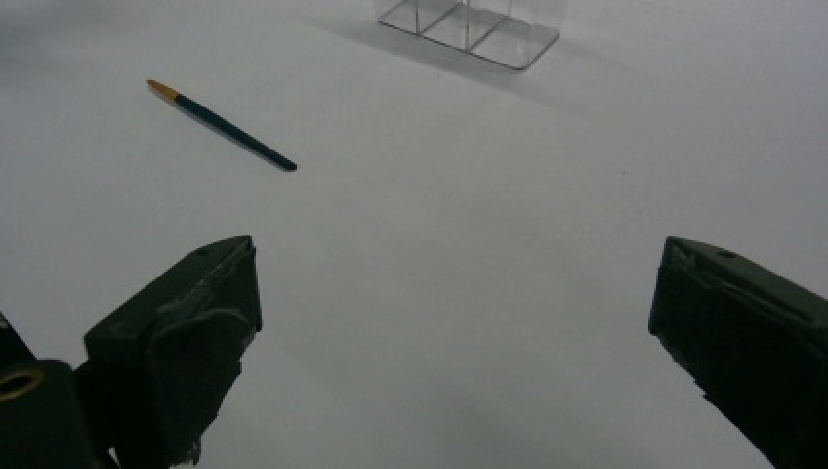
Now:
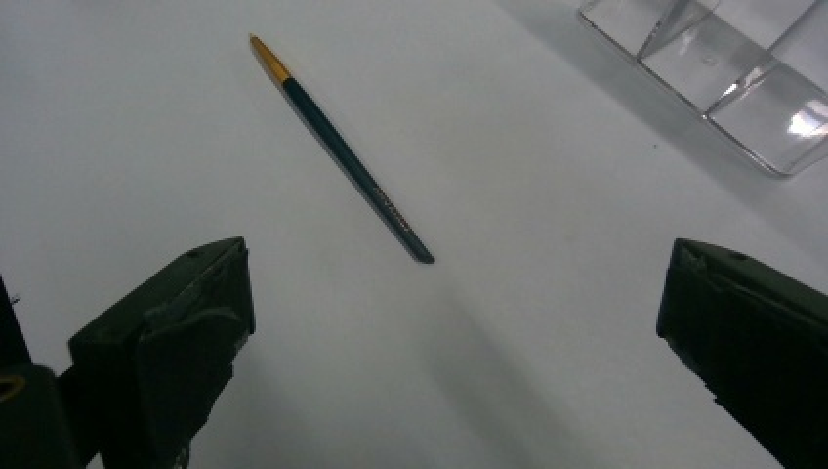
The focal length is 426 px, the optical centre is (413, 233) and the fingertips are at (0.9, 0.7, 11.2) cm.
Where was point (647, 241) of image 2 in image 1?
[441, 123]
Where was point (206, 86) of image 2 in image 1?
[118, 116]
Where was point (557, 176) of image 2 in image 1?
[378, 105]
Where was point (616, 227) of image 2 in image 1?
[420, 120]
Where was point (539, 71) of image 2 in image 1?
[357, 56]
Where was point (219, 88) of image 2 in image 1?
[128, 115]
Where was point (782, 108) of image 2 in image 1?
[514, 38]
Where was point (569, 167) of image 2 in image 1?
[385, 99]
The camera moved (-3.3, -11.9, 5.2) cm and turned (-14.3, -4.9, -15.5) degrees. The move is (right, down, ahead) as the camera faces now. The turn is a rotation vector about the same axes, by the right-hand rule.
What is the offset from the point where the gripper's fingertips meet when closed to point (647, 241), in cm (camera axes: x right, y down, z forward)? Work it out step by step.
In image 1: (441, 123)
Lens distortion: small
Without the rotation = (441, 123) rotated by (14.3, 4.9, 15.5) degrees = (530, 17)
Parallax in y = 17 - 241 = -224 px
Pixels from centre = 17 - 233 = -216 px
Depth = (focal length * move down - pixels from centre * move ahead) / parallax = (426 * (-11.9) - (-216) * 5.2) / (-224) = (-5069.4 - (-1123.2)) / (-224) = -3946.2 / (-224) = 17.6 cm
Right of the camera = (x - centre x) * depth / focal length = (647 - 413) * 17.6 / 426 = 9.7 cm
Down from the camera = (y - centre y) * depth / focal length = (241 - 233) * 17.6 / 426 = 0.3 cm
From the fingertips = (right, down, depth) - fingertips = (9.7, 0.3, 17.6) - (0.9, 0.7, 11.2) = (8.8, -0.4, 6.4) cm
If I closed now, would that point be between the fingertips? no
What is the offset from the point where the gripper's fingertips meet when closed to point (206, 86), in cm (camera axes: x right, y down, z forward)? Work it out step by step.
In image 1: (118, 116)
Lens distortion: small
Without the rotation = (118, 116) rotated by (14.3, 4.9, 15.5) degrees = (194, -78)
Parallax in y = -78 - 86 = -164 px
Pixels from centre = -78 - 233 = -311 px
Depth = (focal length * move down - pixels from centre * move ahead) / parallax = (426 * (-11.9) - (-311) * 5.2) / (-164) = (-5069.4 - (-1617.2)) / (-164) = -3452.2 / (-164) = 21.0 cm
Right of the camera = (x - centre x) * depth / focal length = (206 - 413) * 21.0 / 426 = -10.2 cm
Down from the camera = (y - centre y) * depth / focal length = (86 - 233) * 21.0 / 426 = -7.2 cm
From the fingertips = (right, down, depth) - fingertips = (-10.2, -7.2, 21.0) - (0.9, 0.7, 11.2) = (-11.1, -7.9, 9.8) cm
If I closed now, would that point be between the fingertips? no
